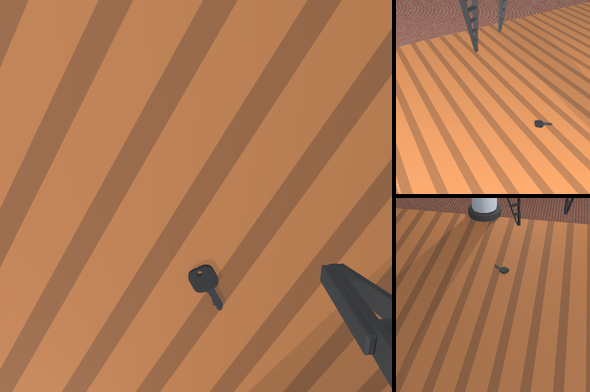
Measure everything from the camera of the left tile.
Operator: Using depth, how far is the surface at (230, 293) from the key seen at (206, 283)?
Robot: 2.1 centimetres.
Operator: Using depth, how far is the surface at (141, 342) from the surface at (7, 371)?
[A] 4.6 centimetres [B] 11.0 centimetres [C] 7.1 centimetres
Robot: B
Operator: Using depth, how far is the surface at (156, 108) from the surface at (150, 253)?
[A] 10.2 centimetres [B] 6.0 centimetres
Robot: A
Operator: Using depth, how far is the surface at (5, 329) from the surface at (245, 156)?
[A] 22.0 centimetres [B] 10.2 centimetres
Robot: A
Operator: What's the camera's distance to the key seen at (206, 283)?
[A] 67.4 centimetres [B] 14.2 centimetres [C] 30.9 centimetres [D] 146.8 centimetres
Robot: C
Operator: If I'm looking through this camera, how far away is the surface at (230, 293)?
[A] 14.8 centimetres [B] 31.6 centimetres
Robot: B
